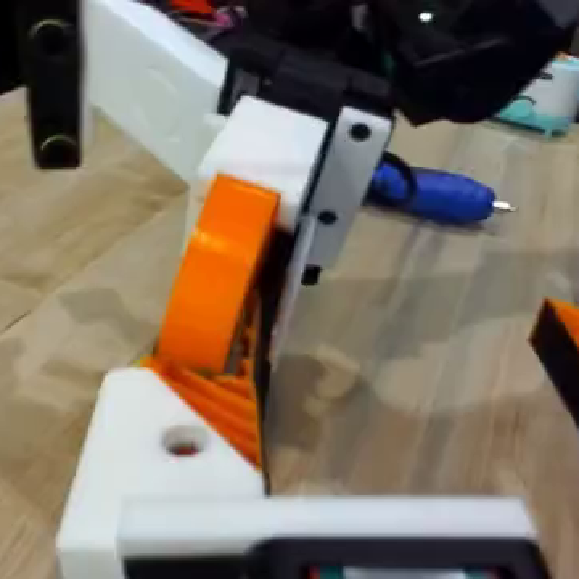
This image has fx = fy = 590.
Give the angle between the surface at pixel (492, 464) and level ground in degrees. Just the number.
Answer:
0
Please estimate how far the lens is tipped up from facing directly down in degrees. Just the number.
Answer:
53
